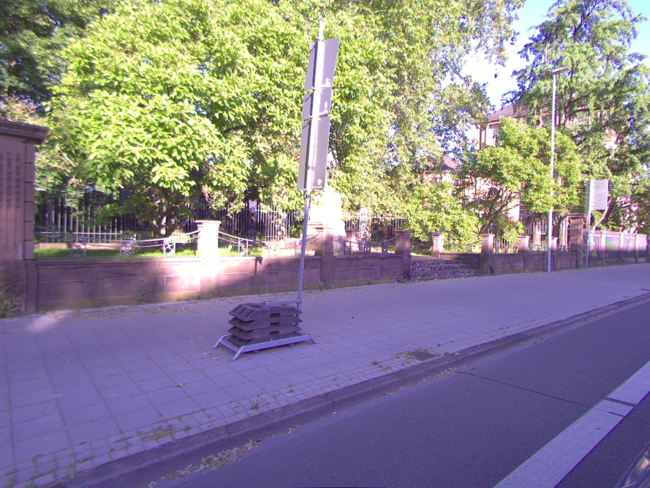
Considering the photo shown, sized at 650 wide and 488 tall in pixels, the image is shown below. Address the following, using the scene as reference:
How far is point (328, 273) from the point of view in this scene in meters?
9.85

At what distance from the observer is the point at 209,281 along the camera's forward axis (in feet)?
26.2

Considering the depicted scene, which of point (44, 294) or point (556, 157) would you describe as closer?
point (44, 294)

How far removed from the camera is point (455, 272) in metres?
13.9

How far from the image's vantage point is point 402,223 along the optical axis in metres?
20.3

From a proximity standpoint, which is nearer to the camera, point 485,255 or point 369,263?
point 369,263

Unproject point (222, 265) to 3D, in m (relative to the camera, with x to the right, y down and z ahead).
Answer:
(-2.05, 0.41, 8.19)

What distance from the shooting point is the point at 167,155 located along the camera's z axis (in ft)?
19.9

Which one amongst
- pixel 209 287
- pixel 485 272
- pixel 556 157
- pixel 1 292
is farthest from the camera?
pixel 556 157

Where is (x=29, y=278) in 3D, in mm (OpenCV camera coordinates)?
(-4402, 496, 6194)

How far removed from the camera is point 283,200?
8058mm

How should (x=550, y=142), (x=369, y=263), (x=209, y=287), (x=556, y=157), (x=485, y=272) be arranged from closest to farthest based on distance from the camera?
(x=209, y=287)
(x=369, y=263)
(x=485, y=272)
(x=550, y=142)
(x=556, y=157)

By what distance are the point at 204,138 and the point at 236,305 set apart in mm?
2813

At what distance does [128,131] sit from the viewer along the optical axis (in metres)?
5.76

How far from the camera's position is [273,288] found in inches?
352

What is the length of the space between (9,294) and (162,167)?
2.80m

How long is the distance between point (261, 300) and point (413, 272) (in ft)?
20.1

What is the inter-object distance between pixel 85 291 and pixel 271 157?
4.18 metres

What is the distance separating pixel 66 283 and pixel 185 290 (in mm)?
1890

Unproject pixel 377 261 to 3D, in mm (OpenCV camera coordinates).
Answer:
(1452, 451, 11004)

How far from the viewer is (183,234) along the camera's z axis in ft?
25.5

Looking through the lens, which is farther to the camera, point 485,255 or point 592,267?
point 592,267

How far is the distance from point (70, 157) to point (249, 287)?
3895 mm
